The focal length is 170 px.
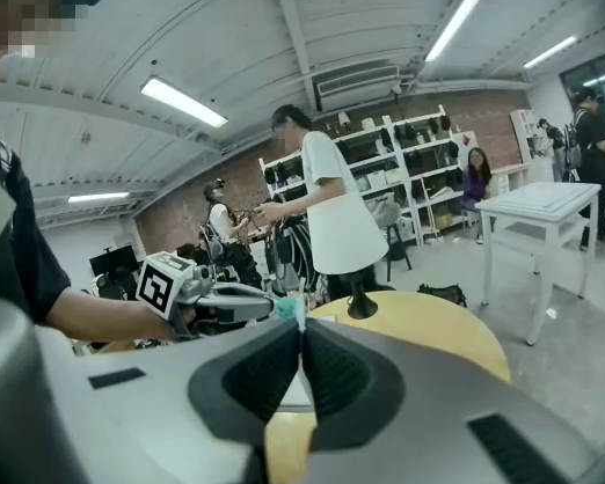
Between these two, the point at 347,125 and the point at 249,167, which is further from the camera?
the point at 249,167

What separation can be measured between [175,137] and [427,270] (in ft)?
12.602

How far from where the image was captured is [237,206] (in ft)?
11.393

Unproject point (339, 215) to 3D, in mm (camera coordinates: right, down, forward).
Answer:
(89, -63, 415)

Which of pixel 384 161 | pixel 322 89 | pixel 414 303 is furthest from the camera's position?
pixel 384 161

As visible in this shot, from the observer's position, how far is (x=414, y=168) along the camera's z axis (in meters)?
2.319

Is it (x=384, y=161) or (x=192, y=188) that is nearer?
(x=384, y=161)

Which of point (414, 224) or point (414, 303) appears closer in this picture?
point (414, 303)

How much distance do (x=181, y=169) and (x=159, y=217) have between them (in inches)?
58.72

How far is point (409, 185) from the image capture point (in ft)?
7.341

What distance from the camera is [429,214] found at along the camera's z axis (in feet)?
7.617

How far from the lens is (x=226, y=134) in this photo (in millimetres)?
2895

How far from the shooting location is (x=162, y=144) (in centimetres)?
222.7

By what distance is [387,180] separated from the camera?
2.257 m

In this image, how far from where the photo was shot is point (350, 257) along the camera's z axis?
405 mm

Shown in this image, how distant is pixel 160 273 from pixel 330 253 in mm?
349

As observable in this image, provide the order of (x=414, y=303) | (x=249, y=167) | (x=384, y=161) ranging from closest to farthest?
(x=414, y=303), (x=384, y=161), (x=249, y=167)

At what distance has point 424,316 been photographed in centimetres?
40.8

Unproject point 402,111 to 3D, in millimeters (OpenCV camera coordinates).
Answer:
(1875, -2393, 2489)

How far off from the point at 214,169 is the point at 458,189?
4618 millimetres

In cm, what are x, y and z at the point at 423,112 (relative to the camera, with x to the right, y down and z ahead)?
(231.9, -242.0, 242.6)

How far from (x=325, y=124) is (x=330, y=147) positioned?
8.967 feet

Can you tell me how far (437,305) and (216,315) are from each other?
55.5cm
